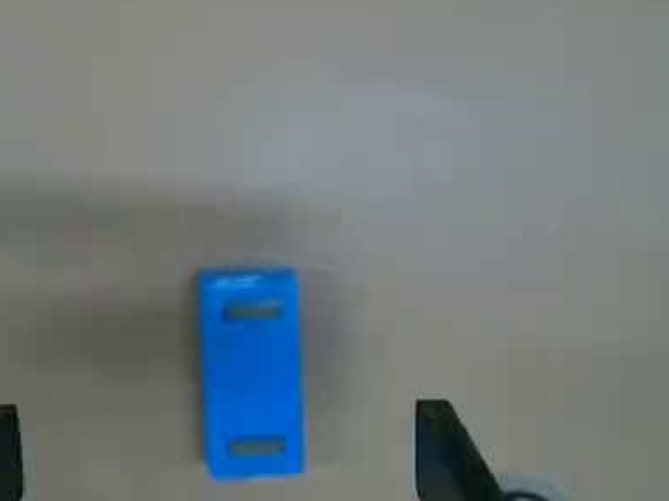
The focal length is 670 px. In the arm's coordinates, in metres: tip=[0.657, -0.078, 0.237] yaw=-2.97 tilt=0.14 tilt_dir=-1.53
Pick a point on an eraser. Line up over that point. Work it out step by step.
Eraser: pixel (253, 368)
Where the gripper would land: (239, 284)
Error right in the image ≈ 0.008 m
Error up in the image ≈ -0.044 m
Image right, in the arm's axes = (cos(yaw), sin(yaw)) = (cos(-2.97), sin(-2.97)) = (-0.985, -0.171)
Image up, in the arm's axes = (-sin(yaw), cos(yaw)) = (0.171, -0.985)
Move = error right × image right + error up × image up = 0.008 × (-0.985, -0.171) + (-0.044) × (0.171, -0.985) = (-0.015, 0.042) m
Goal = tip + move = (0.657, -0.078) + (-0.015, 0.042) = (0.642, -0.036) m
Distance to move = √((-0.015)² + 0.042²) = 0.045 m
Lined up already (within 0.02 m)? 0.045 ≥ 0.02, so no
